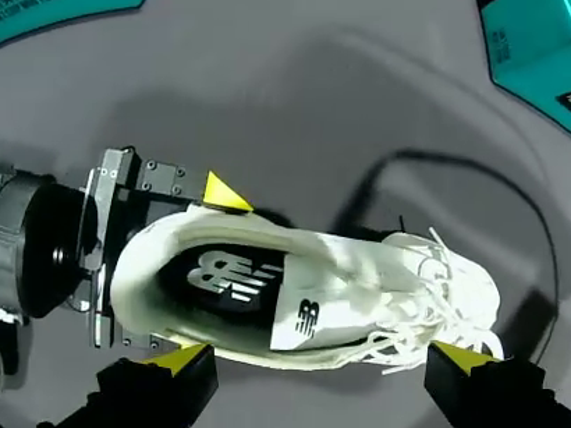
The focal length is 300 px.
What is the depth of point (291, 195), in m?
0.233
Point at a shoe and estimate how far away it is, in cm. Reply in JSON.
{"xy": [201, 296], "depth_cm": 18.3}
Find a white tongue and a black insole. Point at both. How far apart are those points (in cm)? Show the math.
White tongue: pixel (325, 311), depth: about 16.1 cm
Black insole: pixel (229, 282), depth: about 18.5 cm
Gap in the image plane: about 6.3 cm
Depth gap = 18.5 - 16.1 = 2.4 cm
Straight-line distance = sqrt(gap in the image plane^2 + depth gap^2) = sqrt(6.3^2 + 2.4^2) = 6.7 cm
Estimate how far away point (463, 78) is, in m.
0.262
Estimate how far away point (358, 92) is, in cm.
23.9
